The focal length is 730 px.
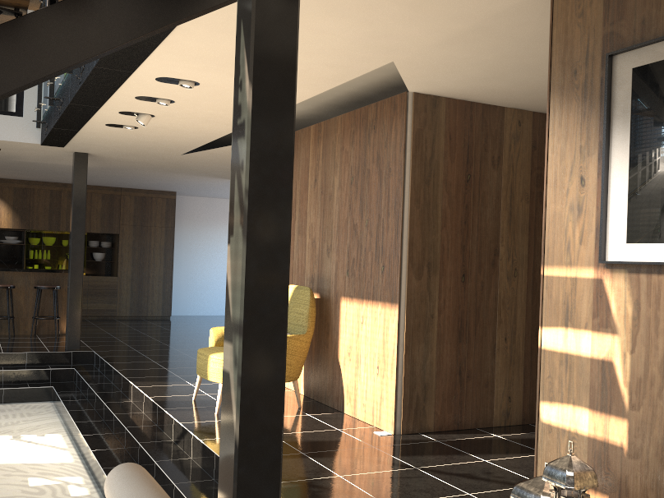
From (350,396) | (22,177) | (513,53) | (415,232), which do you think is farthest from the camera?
(22,177)

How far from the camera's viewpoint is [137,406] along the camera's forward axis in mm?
7201

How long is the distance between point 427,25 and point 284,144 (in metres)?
1.95

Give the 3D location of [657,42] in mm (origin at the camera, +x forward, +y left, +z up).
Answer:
(2960, -1315, 834)

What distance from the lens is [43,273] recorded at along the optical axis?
11.6 m

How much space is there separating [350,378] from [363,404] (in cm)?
31

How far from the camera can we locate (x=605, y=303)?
125 inches

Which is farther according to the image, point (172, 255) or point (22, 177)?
point (172, 255)

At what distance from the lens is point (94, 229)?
1468 cm

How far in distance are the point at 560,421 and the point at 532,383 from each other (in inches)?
119

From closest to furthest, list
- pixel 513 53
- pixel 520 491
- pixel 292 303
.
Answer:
pixel 520 491
pixel 513 53
pixel 292 303

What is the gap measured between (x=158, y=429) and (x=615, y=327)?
14.4ft

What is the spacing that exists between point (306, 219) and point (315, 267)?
0.54m

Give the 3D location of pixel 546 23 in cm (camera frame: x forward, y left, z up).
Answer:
(404, -118, 124)

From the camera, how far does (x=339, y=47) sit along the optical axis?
4.62 meters

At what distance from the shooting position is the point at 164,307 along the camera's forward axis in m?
15.3

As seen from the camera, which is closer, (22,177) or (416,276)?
(416,276)

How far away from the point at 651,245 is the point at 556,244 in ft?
1.81

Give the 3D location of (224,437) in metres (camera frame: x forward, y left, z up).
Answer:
(2.58, 0.38, -0.67)

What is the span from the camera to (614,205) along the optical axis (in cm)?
312

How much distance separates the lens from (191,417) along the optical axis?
238 inches

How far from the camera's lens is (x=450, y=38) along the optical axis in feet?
14.3

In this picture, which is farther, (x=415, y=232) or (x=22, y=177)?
(x=22, y=177)
